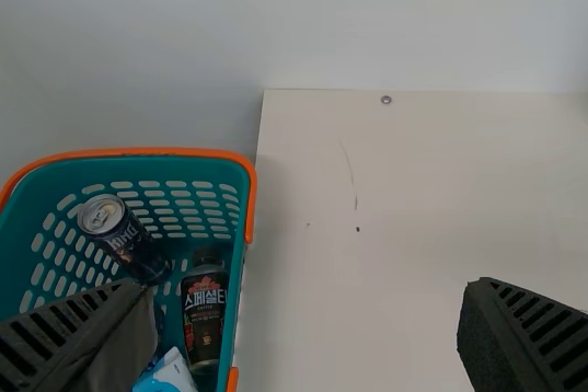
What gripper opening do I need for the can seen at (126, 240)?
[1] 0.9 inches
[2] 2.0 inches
[2] 2.0 inches
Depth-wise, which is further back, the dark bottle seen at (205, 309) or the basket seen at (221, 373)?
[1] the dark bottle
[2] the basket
[1] the dark bottle
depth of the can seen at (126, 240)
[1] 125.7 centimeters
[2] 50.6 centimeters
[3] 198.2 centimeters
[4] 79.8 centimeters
[2] 50.6 centimeters
